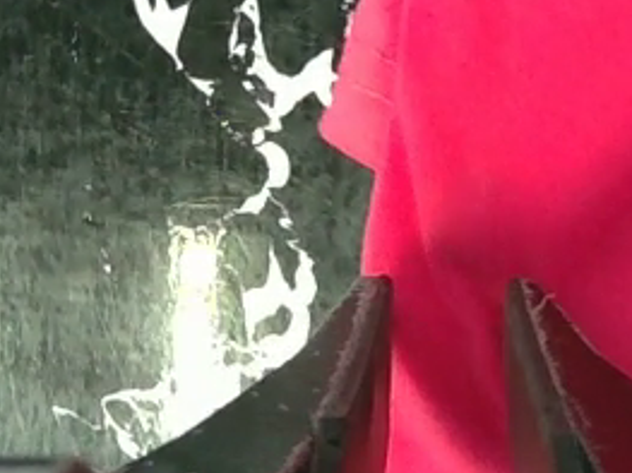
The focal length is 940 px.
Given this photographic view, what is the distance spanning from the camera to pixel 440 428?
6.50 inches

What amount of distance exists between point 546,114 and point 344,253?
7.3cm

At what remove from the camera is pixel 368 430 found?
12.1cm

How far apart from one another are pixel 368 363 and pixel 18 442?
0.493ft

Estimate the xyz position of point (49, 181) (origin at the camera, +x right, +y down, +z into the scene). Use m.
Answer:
(-0.061, -0.013, 0.227)

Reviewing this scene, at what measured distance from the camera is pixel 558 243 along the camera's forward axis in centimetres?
15.3

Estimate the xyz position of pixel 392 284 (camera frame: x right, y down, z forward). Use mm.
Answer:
(14, 8, 166)

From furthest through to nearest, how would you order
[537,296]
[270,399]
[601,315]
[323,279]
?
[323,279], [601,315], [537,296], [270,399]

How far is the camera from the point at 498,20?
0.146 m

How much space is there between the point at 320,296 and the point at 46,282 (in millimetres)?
67

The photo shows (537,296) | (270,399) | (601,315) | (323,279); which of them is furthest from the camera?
(323,279)

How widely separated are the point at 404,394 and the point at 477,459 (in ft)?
0.055

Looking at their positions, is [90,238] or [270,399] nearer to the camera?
[270,399]

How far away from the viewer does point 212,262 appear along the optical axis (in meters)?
0.218

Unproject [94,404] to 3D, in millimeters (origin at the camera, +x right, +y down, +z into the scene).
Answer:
(-51, 39, 233)

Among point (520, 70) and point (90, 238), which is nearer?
point (520, 70)

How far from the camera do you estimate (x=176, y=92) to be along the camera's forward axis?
0.214 metres

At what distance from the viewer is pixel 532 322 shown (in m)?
0.121

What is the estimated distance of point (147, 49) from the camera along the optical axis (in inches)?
8.45

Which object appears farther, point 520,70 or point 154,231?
point 154,231

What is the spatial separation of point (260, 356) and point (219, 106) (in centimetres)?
5.7

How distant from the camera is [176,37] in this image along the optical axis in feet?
0.695

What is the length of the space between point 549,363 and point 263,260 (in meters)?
0.116
